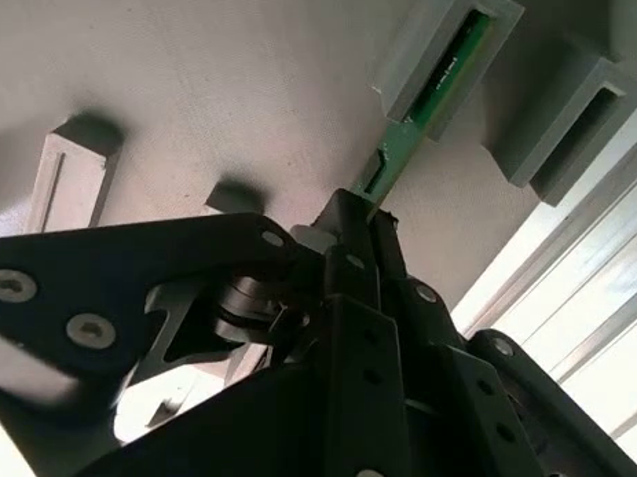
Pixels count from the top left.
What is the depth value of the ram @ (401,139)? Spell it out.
Fourteen centimetres.
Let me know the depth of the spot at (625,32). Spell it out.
Fourteen centimetres.
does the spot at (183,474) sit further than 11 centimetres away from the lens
No.
